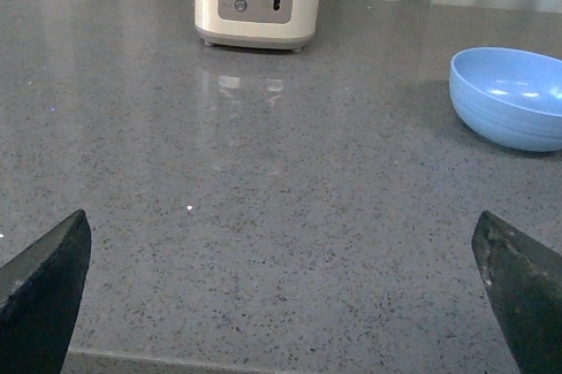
Hey, is the blue bowl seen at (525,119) within 7 inches of your fingertips right now? (yes/no)
=> no
